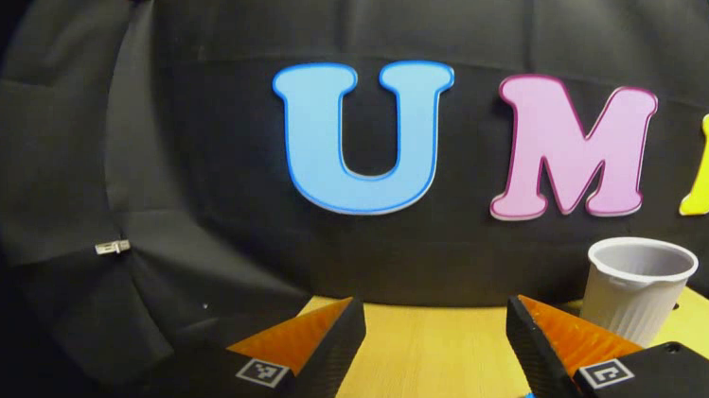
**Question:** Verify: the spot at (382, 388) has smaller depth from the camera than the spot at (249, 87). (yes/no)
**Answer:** Yes.

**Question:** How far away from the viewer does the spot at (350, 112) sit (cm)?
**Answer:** 47.5

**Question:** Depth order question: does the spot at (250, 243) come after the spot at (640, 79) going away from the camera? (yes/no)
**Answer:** Yes.

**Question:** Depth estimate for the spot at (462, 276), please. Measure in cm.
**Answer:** 56.4

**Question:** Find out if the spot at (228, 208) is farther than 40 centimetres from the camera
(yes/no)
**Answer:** Yes.

